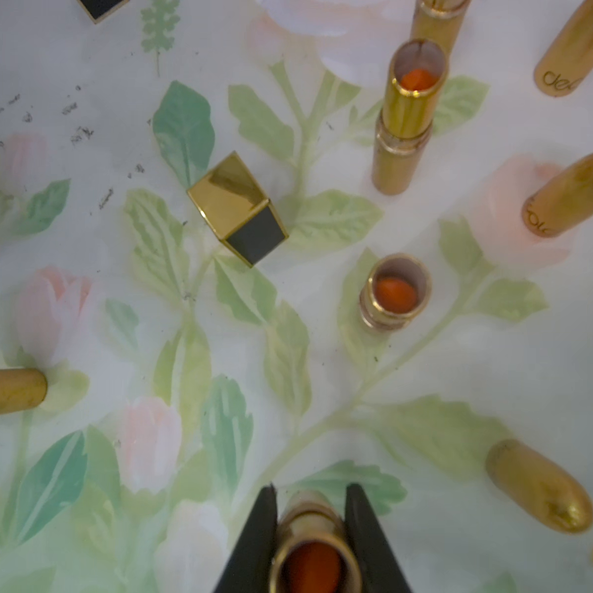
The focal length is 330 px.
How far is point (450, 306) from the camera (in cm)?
14.1
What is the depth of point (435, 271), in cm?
14.3
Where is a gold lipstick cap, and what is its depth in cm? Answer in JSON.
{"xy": [586, 186], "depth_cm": 11.0}
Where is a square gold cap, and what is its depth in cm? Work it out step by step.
Position in the image: (231, 200)
Endpoints: (212, 230), (264, 193)
Span in the image = sqrt((264 - 212)^2 + (230 - 193)^2) = 64 px
True span: about 2.2 cm
Depth = focal length * true span / span in the image = 330 * 2.2 / 64 = 11.3 cm
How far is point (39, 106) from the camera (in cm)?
17.3
